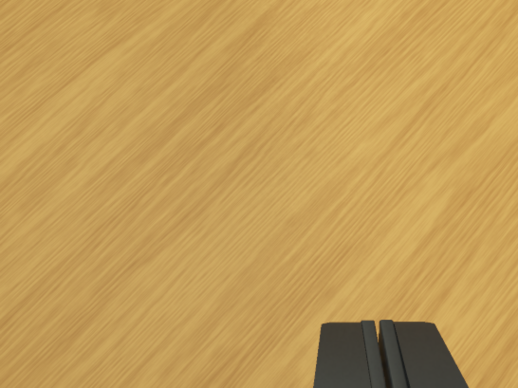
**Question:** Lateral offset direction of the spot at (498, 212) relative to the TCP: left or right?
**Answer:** The spot at (498, 212)? right.

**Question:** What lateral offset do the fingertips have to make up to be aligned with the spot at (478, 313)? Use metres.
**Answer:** 0.070 metres right or so.

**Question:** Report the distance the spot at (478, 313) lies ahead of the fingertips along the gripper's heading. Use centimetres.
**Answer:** Around 13.6 centimetres forward.

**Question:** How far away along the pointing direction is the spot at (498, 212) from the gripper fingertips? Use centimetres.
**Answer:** Something like 17.0 centimetres.

